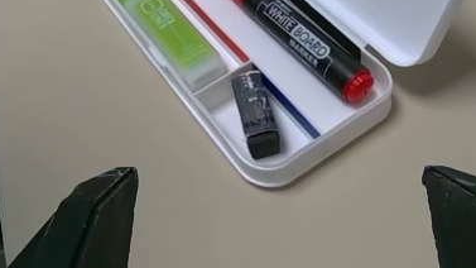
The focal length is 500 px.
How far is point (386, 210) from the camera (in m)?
0.222
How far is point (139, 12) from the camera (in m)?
0.292
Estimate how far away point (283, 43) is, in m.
0.269
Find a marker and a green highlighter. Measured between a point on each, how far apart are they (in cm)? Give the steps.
Marker: at (349, 80), depth ≈ 23.9 cm
Green highlighter: at (187, 49), depth ≈ 27.0 cm
Difference in the image plane ≈ 8.4 cm
Depth difference = 27.0 - 23.9 = 3.1 cm
Straight-line distance = sqrt(difference in the image plane^2 + depth difference^2) = sqrt(8.4^2 + 3.1^2) = 9.0 cm
